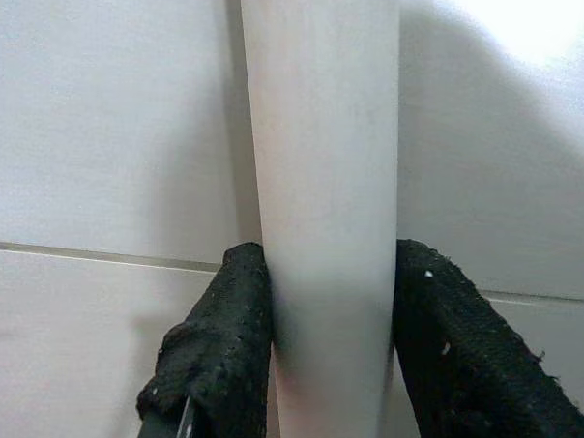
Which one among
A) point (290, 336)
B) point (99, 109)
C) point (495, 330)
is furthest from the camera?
point (99, 109)

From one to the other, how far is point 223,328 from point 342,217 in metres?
0.029

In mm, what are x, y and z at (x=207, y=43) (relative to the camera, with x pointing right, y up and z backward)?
(-21, 45, -102)

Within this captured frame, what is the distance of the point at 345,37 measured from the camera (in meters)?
0.067

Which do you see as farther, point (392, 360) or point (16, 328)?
point (16, 328)

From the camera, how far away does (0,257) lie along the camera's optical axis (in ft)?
0.464

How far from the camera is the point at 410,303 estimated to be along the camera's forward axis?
7.6 cm

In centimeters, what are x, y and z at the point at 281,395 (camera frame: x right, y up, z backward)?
(-0.2, -4.2, -9.3)

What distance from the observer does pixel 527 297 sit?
0.390ft

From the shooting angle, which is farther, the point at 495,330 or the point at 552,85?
the point at 552,85

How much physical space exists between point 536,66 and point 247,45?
0.074m

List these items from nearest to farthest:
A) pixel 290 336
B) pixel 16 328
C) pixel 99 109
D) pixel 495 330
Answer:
pixel 495 330, pixel 290 336, pixel 99 109, pixel 16 328

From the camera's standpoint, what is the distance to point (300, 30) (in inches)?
2.62

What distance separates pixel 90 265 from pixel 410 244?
0.358 ft

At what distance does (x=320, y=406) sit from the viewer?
85 millimetres

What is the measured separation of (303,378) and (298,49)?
0.215ft

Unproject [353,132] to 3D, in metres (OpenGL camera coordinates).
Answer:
(0.011, 0.015, -0.071)

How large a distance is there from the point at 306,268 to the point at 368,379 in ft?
0.097

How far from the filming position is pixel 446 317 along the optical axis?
0.065 metres

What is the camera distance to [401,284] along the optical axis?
79 millimetres

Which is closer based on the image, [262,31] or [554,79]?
[262,31]

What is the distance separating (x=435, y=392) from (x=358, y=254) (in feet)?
0.089

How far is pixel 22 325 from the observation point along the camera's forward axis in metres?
0.153
